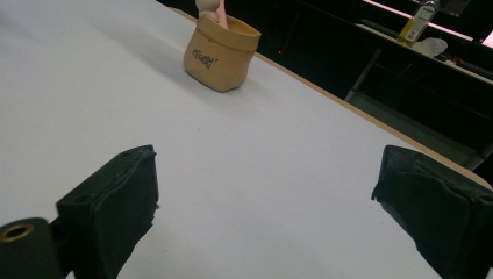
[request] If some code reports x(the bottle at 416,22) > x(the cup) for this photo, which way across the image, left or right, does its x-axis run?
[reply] right
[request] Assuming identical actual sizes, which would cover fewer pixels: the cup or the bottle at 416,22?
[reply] the bottle
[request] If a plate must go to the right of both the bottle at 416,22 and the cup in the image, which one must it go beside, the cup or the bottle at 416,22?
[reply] the bottle
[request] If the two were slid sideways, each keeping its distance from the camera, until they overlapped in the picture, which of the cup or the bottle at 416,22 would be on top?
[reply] the cup
